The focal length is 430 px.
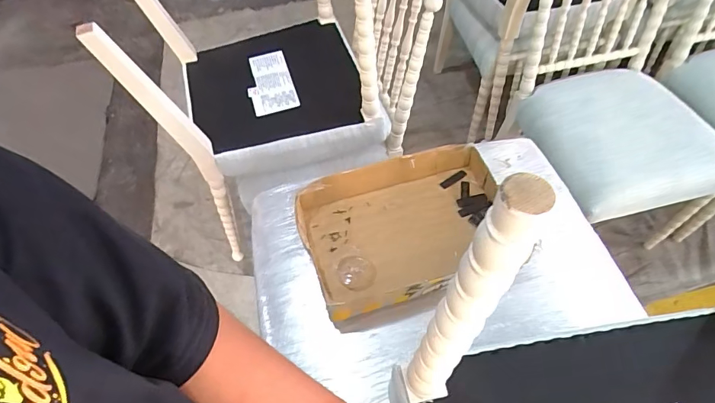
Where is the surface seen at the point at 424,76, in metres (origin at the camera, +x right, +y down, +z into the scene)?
(0.307, -0.573, 1.991)

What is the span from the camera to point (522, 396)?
499 mm

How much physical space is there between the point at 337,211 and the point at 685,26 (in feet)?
4.605

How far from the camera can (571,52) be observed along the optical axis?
125.6 cm

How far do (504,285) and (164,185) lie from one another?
2.002 meters

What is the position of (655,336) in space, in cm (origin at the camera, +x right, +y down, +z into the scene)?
(36.9, 16.7, 53.5)

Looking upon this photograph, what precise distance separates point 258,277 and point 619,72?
3.968 ft

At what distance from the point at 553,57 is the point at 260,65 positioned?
863 millimetres

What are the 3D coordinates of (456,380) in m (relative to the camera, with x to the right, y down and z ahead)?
(0.117, 0.211, 0.510)

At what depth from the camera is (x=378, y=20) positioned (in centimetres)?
119.3

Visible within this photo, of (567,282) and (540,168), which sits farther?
(540,168)

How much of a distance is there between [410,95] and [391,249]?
1.663 feet

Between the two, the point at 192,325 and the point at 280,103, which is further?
the point at 280,103

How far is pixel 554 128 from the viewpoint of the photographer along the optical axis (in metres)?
1.226

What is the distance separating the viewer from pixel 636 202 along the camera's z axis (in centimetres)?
109.8

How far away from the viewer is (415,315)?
0.677m

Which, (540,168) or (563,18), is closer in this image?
(540,168)

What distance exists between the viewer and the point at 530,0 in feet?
4.027

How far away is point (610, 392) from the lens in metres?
0.504

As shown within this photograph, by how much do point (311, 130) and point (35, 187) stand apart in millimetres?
848

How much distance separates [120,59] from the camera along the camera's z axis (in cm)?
81.8

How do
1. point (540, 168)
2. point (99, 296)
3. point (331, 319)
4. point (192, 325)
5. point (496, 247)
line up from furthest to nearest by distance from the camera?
point (540, 168) → point (331, 319) → point (192, 325) → point (99, 296) → point (496, 247)

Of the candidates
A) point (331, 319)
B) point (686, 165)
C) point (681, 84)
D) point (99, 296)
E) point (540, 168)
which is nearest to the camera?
point (99, 296)
